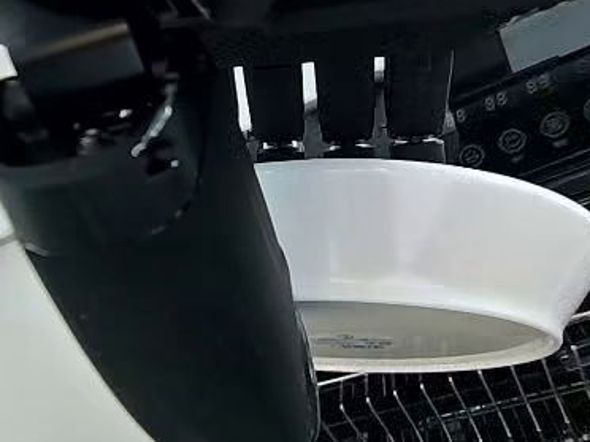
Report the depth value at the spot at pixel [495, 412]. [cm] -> About 35.2 cm from the camera.
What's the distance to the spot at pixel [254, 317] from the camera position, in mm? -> Somewhere near 72 mm.
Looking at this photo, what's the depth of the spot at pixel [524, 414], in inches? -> Around 13.8 in.
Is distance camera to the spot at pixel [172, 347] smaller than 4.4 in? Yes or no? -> Yes.
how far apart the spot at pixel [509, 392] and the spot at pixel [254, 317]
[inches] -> About 13.0 in.
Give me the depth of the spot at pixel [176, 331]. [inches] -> I'd say 2.7 in.
